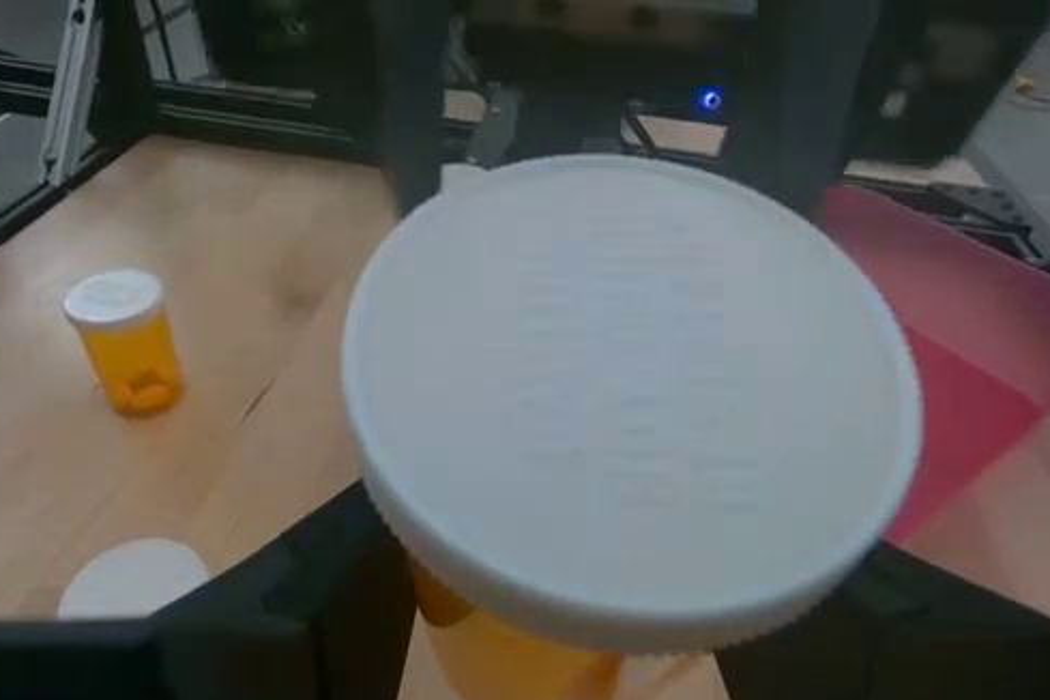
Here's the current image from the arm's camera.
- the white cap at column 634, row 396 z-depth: 5 centimetres
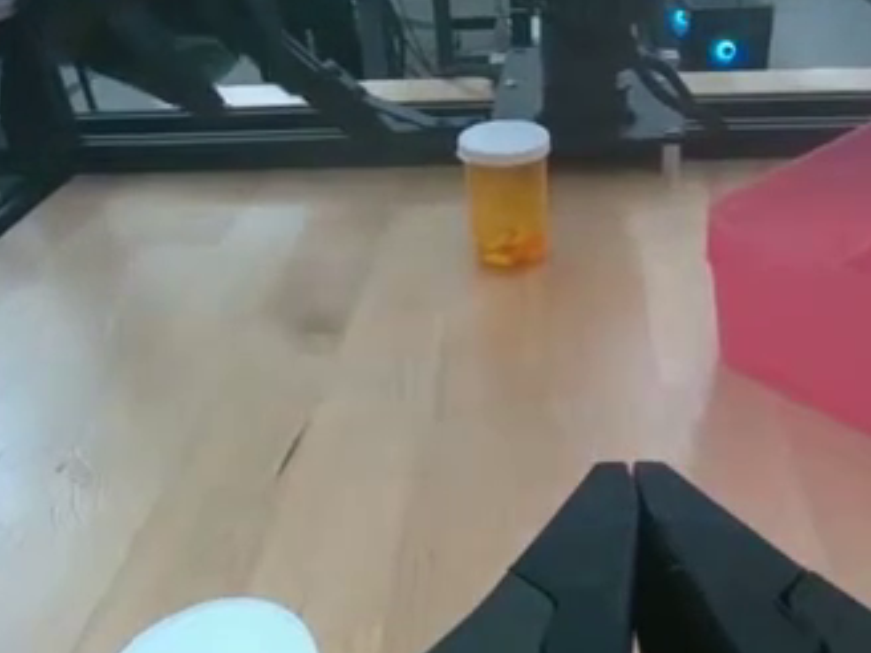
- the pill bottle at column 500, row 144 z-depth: 43 centimetres
